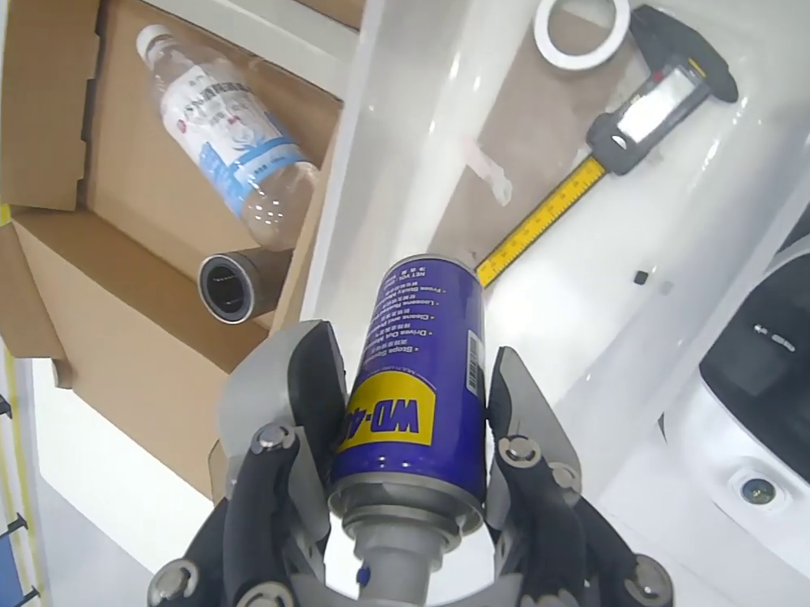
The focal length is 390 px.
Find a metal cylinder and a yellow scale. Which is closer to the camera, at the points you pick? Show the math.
Metal cylinder: pixel (228, 287), depth ≈ 29.2 cm
Yellow scale: pixel (649, 120), depth ≈ 20.5 cm
Compare the depths: 20.5 < 29.2
Answer: yellow scale
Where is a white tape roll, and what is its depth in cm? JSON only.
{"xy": [580, 22], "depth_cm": 20.8}
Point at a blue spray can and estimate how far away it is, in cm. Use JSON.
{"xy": [421, 385], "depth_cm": 11.2}
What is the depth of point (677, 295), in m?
0.241
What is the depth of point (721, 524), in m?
0.999
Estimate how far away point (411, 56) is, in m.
0.210
